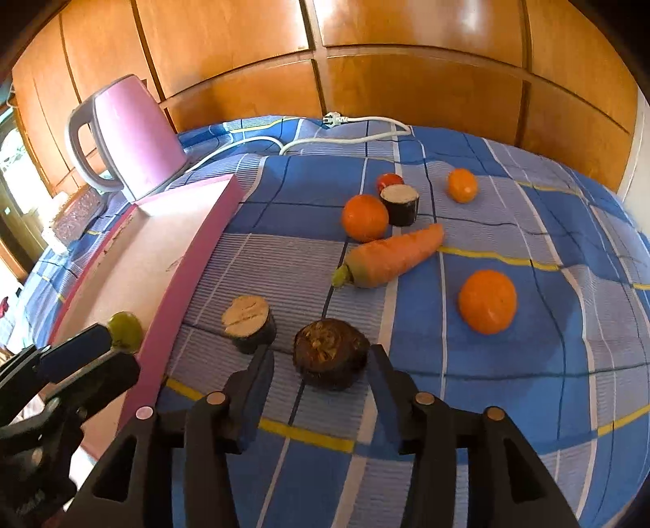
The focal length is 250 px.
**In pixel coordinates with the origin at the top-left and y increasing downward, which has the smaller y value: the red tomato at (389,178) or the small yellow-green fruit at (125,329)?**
The red tomato.

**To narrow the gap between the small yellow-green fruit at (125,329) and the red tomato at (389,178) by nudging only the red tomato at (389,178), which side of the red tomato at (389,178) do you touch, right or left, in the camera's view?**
Right.

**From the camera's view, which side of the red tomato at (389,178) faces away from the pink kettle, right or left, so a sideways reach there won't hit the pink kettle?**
Right.

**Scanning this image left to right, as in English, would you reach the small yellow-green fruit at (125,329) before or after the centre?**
Before.

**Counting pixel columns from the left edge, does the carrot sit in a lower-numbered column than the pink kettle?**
No.

